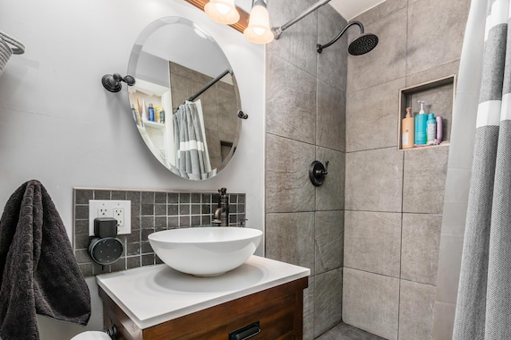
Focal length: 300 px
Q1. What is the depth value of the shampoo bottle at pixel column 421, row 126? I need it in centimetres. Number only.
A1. 150.6

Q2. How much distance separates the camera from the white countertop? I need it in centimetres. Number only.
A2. 75.3

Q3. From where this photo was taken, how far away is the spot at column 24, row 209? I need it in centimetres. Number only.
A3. 68.6

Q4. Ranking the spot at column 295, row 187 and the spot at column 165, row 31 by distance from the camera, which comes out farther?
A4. spot at column 295, row 187

